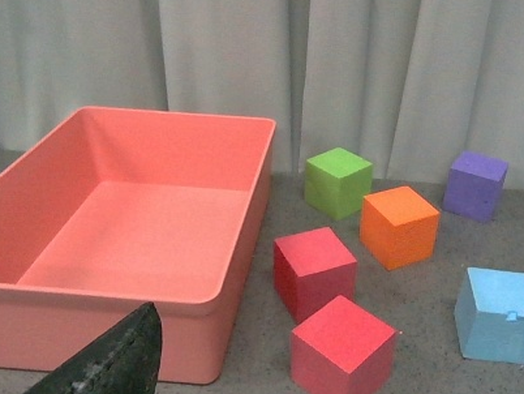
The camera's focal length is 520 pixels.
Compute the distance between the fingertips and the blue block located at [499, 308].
Around 36.2cm, I'd say.
